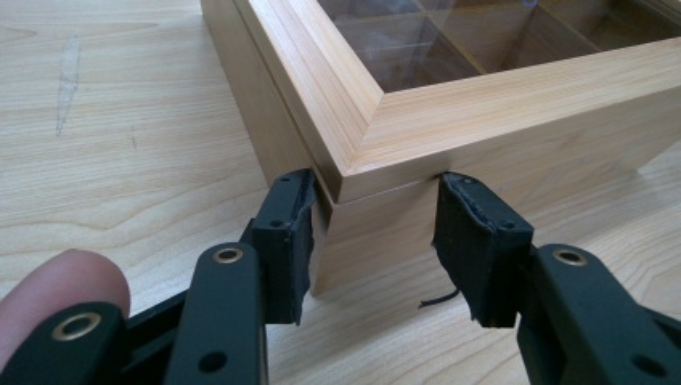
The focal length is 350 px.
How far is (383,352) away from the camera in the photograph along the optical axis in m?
0.14

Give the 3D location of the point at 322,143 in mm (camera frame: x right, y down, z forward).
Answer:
(-5, -12, 87)

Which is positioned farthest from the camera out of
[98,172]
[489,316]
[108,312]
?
[98,172]

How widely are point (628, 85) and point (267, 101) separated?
0.432 feet

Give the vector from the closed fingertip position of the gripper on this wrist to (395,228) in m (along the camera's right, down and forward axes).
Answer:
(0.009, 0.005, 0.007)

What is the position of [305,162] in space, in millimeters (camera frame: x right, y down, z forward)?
(-10, -9, 101)

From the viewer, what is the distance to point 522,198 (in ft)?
0.55

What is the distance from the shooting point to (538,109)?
103 millimetres

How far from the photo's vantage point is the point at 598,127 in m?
0.13

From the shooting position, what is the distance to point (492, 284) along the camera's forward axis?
0.07 meters

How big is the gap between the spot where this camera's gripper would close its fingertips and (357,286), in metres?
0.06

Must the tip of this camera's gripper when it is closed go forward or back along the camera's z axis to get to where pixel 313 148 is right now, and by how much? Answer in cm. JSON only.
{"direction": "back", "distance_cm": 2.1}

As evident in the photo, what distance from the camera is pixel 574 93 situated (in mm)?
112

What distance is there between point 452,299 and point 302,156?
10.4 cm

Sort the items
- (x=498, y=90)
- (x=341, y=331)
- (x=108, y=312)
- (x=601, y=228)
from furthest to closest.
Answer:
(x=601, y=228), (x=341, y=331), (x=498, y=90), (x=108, y=312)

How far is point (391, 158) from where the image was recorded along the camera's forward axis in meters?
0.09

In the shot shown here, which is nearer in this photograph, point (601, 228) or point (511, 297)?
point (511, 297)

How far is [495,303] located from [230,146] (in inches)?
6.22

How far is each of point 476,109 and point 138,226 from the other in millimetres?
149

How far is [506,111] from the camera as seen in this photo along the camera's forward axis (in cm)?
10.0

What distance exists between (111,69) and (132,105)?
3.6 centimetres

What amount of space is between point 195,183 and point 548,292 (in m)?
0.16

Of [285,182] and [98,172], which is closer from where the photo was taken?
[285,182]

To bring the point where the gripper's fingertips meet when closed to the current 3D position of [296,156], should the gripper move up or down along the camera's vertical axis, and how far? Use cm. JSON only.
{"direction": "up", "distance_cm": 1.9}

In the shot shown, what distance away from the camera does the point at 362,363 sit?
0.14 metres

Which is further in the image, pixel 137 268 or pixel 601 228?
pixel 601 228

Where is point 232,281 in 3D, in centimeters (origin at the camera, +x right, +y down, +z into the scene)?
(-2.0, 1.6, 6.3)
